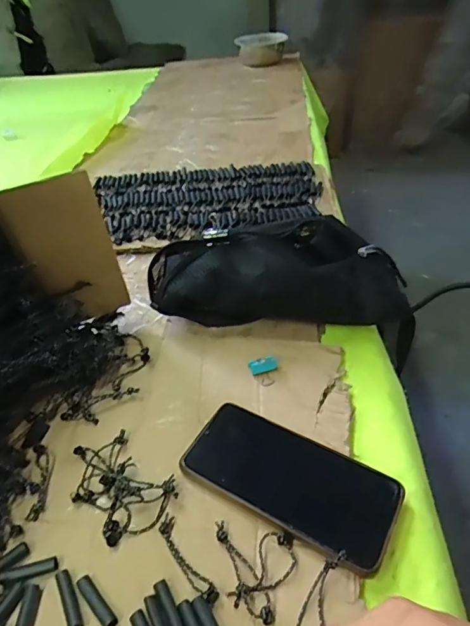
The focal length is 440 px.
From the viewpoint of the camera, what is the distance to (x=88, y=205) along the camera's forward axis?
42.2 cm

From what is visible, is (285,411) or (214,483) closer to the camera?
(214,483)

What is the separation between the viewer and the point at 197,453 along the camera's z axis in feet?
1.176

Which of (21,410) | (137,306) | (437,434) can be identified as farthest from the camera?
(437,434)

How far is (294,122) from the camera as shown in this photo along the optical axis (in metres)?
0.970

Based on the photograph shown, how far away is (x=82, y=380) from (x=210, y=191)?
1.421 feet

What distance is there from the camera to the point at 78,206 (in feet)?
1.372

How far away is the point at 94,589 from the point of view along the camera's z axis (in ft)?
0.946

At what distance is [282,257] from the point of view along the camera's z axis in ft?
1.445

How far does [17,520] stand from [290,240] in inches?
13.57

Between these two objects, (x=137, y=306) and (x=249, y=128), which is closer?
(x=137, y=306)

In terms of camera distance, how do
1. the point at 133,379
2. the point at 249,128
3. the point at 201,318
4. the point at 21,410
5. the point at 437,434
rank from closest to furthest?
1. the point at 21,410
2. the point at 133,379
3. the point at 201,318
4. the point at 249,128
5. the point at 437,434

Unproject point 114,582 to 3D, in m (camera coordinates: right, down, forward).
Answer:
(-0.081, 0.182, 0.296)

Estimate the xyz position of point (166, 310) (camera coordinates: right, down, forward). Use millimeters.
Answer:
(-73, -2, 468)

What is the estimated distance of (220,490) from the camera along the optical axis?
33.7 cm

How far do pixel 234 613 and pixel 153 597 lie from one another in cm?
5.3

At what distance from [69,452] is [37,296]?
15.6cm

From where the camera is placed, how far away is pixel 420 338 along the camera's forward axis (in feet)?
4.899

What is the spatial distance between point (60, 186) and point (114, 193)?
367mm

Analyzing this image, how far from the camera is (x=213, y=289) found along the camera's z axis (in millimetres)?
456

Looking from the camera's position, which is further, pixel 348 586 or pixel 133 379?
pixel 133 379

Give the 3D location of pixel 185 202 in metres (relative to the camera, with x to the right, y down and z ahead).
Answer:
(-0.080, -0.181, 0.713)

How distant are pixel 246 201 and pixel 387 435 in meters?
0.438
